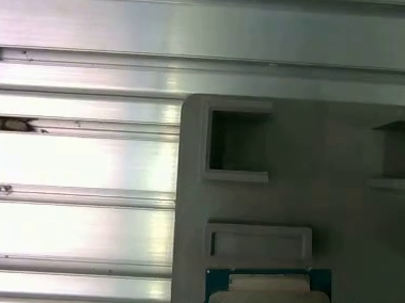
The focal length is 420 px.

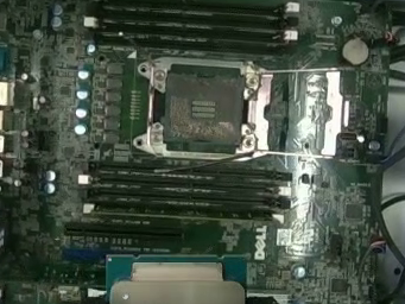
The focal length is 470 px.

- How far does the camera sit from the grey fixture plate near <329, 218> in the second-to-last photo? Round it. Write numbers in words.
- twenty-three centimetres
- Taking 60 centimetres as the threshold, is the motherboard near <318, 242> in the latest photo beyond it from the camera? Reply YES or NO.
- NO
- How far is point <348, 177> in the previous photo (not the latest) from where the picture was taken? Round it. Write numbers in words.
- twenty-three centimetres
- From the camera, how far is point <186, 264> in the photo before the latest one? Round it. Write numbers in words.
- twenty-four centimetres
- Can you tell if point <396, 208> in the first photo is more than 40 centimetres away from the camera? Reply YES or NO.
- NO
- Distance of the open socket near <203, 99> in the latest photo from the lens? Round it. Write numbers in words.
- thirty-six centimetres
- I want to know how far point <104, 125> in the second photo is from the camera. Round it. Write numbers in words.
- thirty-five centimetres
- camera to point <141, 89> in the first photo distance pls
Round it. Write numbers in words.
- twenty-five centimetres
